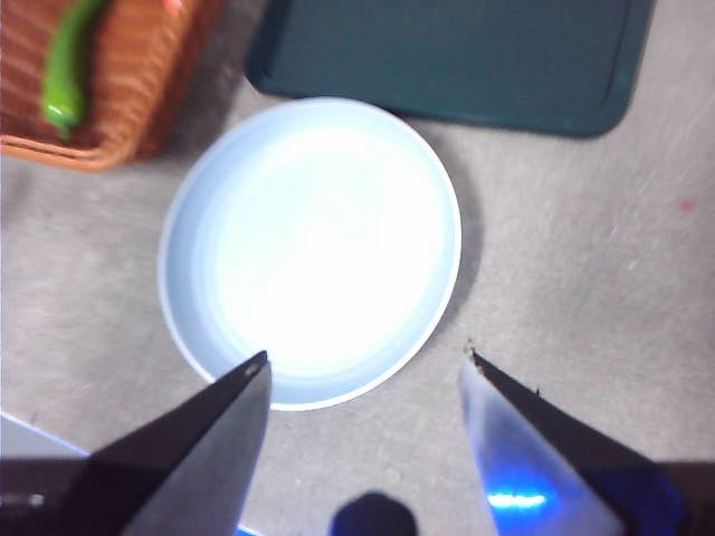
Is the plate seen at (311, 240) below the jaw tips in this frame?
No.
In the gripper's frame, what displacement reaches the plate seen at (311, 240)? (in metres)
0.037 to the left, 0.034 down, 0.208 forward
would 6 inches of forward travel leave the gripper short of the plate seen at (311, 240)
Yes.
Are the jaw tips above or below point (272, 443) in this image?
Above.
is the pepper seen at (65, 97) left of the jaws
Yes.
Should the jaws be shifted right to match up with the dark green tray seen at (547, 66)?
Yes.
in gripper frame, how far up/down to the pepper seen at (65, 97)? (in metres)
0.053 up
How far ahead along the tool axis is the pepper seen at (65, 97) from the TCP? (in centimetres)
29.8
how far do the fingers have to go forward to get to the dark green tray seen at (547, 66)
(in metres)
0.226
